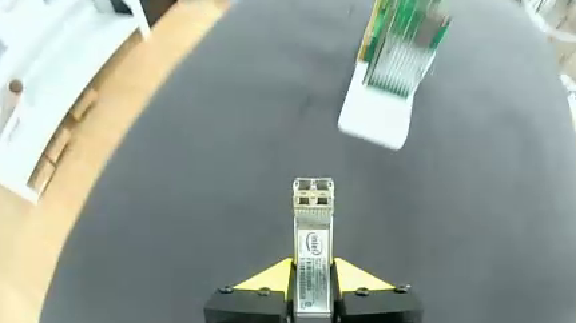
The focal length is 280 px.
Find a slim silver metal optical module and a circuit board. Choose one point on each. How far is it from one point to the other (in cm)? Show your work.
Slim silver metal optical module: pixel (313, 192), depth: about 11.9 cm
Circuit board: pixel (408, 26), depth: about 21.6 cm
Offset in the image plane: about 15.3 cm
Depth offset = 21.6 - 11.9 = 9.7 cm
Distance = sqrt(offset in the image plane^2 + depth offset^2) = sqrt(15.3^2 + 9.7^2) = 18.1 cm
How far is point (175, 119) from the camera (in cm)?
29.7
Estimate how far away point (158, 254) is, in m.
0.229
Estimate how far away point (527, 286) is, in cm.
24.2
